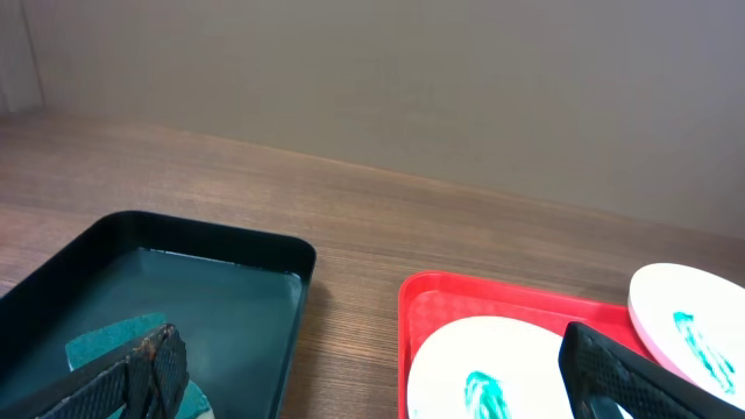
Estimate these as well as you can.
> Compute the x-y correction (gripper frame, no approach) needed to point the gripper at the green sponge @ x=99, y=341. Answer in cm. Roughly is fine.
Left by 17 cm, down by 10 cm.
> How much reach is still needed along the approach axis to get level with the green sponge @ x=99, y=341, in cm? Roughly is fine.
10 cm.
